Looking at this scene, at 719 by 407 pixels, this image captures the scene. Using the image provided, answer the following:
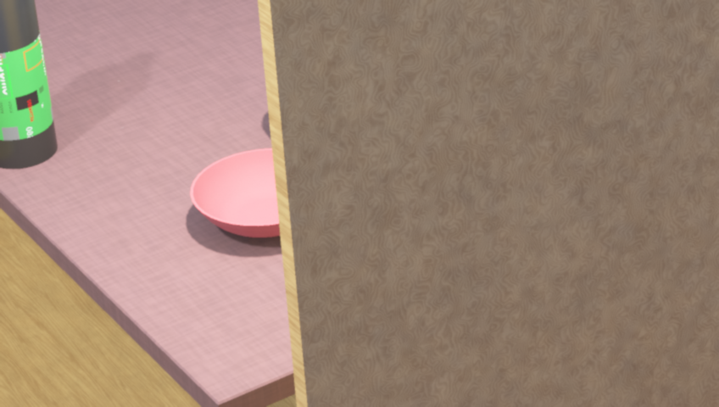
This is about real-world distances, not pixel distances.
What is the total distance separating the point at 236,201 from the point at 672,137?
0.606 m

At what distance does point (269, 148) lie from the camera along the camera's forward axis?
95.65 inches

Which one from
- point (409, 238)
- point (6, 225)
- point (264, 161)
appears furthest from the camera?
point (6, 225)

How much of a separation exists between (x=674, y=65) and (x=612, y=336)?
284 mm

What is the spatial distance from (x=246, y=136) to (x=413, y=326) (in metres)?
0.695

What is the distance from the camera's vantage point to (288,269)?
1806 mm

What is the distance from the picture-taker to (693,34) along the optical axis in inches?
76.56

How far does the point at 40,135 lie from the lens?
8.207 ft

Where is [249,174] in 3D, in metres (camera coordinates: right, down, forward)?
(-0.126, -0.034, 2.425)

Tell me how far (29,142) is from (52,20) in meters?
0.392

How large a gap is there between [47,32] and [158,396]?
0.807 metres

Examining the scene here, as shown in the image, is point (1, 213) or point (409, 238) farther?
point (1, 213)

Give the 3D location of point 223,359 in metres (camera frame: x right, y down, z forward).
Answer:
(-0.139, 0.159, 2.153)

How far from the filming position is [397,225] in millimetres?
1839

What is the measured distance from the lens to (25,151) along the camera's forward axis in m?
2.500

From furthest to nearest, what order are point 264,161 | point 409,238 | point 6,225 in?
point 6,225
point 264,161
point 409,238

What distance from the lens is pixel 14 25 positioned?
7.933ft

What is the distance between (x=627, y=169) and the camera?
197.2cm

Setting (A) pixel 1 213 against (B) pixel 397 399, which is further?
(A) pixel 1 213

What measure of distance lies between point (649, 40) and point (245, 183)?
2.141ft

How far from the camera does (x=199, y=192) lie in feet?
7.790

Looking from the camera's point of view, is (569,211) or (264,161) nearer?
(569,211)

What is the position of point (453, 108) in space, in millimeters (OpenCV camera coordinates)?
(81, -82, 1818)
